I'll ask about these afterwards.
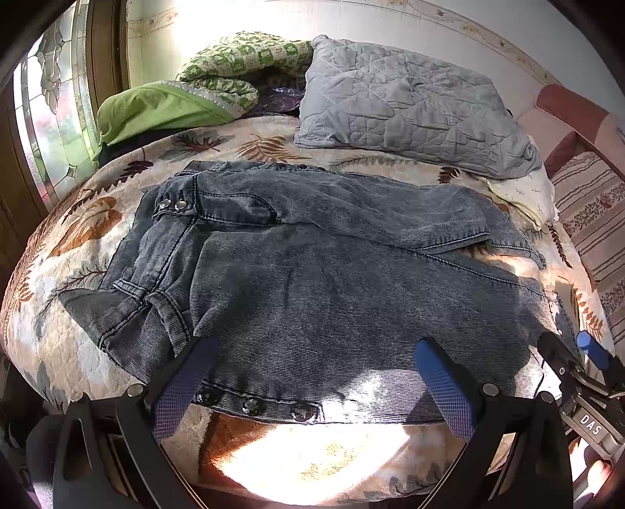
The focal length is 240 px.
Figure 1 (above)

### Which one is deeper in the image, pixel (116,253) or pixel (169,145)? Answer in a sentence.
Pixel (169,145) is the more distant one.

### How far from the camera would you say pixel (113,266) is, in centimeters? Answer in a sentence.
I'd say 20.7 cm.

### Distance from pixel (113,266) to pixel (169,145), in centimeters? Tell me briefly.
Straight line: 34.6 cm.

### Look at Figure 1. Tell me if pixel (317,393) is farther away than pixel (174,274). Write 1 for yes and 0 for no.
0

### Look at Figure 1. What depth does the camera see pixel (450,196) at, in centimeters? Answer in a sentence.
Its depth is about 30.8 cm.

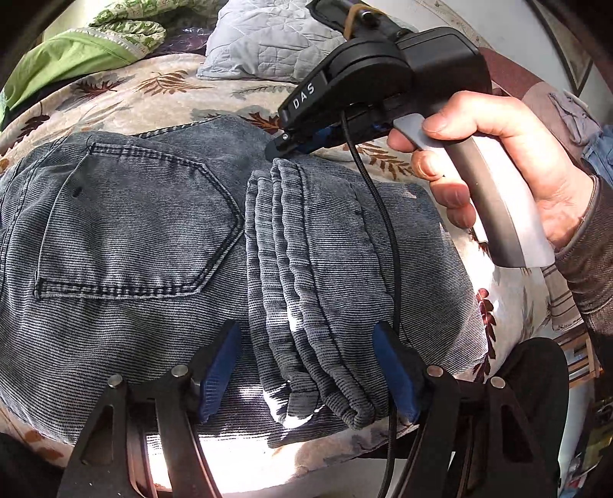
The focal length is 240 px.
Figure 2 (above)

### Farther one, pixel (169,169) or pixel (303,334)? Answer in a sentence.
Pixel (169,169) lies farther out.

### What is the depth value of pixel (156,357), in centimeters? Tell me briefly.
Looks like 8.1 cm.

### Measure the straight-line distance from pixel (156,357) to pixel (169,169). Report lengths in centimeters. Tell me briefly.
roughly 12.1 cm

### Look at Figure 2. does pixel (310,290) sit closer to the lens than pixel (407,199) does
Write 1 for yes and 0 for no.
1

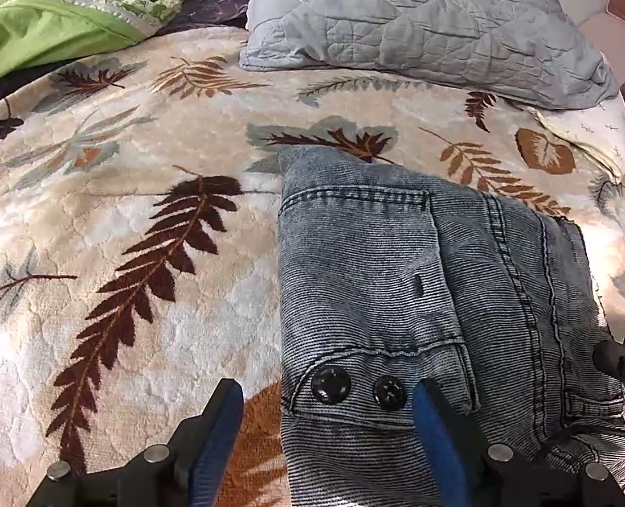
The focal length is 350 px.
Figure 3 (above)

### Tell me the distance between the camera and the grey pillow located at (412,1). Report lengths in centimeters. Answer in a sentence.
That's 38.8 cm.

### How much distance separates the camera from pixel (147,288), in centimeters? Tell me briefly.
About 18.3 cm from the camera.

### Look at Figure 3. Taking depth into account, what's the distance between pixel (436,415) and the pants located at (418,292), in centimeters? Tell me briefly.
Estimated: 6.8 cm.

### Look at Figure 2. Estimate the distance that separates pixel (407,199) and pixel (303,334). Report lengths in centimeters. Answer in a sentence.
It's about 16.8 cm.

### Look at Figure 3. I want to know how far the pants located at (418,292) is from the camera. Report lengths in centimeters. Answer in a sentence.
It's about 14.5 cm away.

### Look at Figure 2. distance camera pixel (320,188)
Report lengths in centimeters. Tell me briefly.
Roughly 15.9 cm.

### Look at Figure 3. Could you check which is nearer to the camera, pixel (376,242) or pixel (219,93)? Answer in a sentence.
Pixel (376,242) is nearer.

